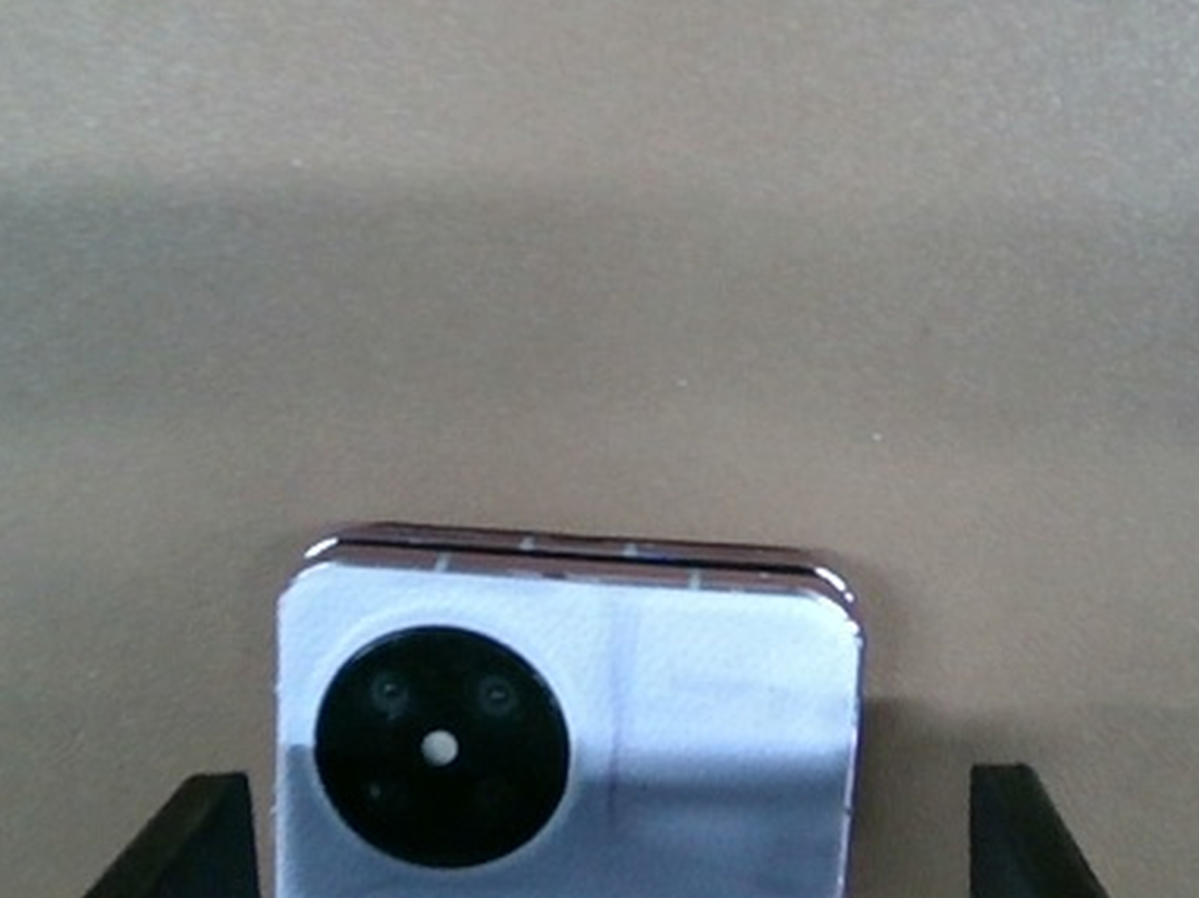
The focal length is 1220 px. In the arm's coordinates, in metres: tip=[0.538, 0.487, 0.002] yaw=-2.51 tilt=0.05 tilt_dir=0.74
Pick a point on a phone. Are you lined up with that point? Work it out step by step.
Phone: pixel (566, 751)
Going straight down, the gripper lands at: (615, 789)
Offset right in the image ≈ -0.004 m
Offset up in the image ≈ 0.013 m
Image right, in the arm's axes = (cos(yaw), sin(yaw)) = (cos(-2.51), sin(-2.51)) = (-0.807, -0.590)
Image up, in the arm's axes = (-sin(yaw), cos(yaw)) = (0.590, -0.807)
Move = offset right * image right + offset up * image up = -0.004 * (-0.807, -0.590) + 0.013 * (0.590, -0.807) = (0.011, -0.008) m
Goal = tip + move = (0.538, 0.487) + (0.011, -0.008) = (0.549, 0.479) m
Distance to move = sqrt(0.011^2 + (-0.008)^2) = 0.014 m
Lined up (within 0.02 m)? 0.014 < 0.02, so yes
